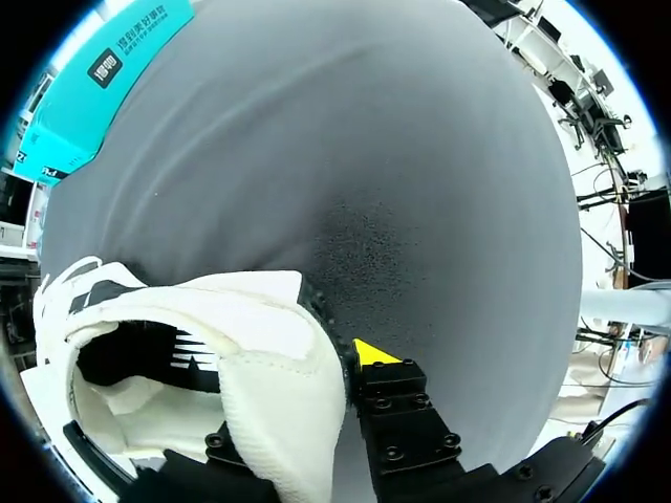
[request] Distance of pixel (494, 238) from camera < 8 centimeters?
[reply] no
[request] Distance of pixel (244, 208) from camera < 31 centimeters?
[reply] yes
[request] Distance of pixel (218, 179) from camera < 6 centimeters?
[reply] no
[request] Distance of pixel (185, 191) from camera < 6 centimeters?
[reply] no
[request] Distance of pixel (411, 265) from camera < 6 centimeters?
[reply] no
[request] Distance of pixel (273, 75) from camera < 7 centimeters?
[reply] no
